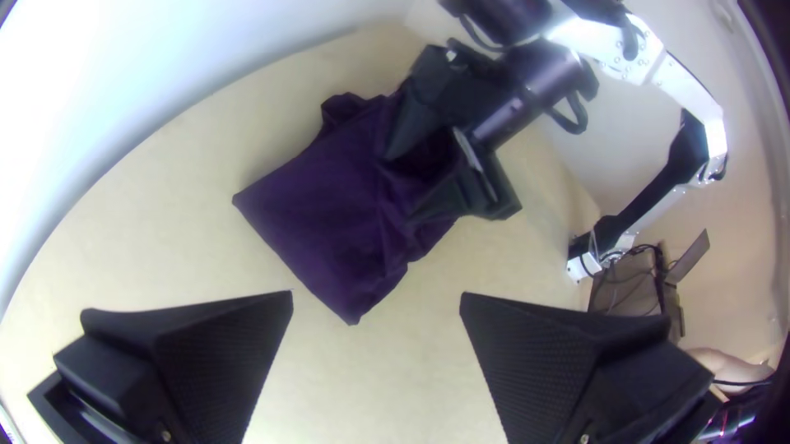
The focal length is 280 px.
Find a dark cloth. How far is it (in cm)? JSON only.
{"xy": [327, 209], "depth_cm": 29.1}
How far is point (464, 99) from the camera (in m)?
0.189
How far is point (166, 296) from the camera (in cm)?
24.1
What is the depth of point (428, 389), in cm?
29.8
